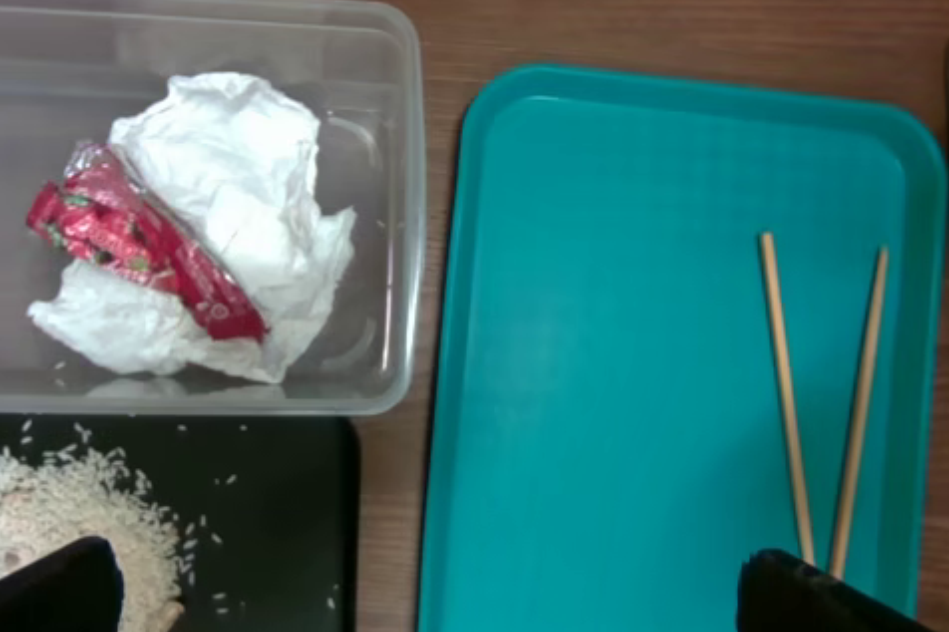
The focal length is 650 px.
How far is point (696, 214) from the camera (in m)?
0.40
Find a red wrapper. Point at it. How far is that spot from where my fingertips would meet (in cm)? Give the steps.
Where the fingertips would meet: at (426, 574), depth ≈ 9.5 cm
Red wrapper: at (92, 216), depth ≈ 34.0 cm
Forward = object depth - fingertip depth = 34.0 - 9.5 = 24.5 cm
Right of the fingertips ≈ -17.9 cm
Down from the fingertips ≈ -10.1 cm
Total distance = sqrt(forward^2 + right^2 + down^2) = sqrt(24.5^2 + (-17.9)^2 + (-10.1)^2) = 32.0 cm
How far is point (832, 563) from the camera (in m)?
0.40
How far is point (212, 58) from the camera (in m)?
0.34
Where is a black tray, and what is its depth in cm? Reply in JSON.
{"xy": [282, 515], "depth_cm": 38.2}
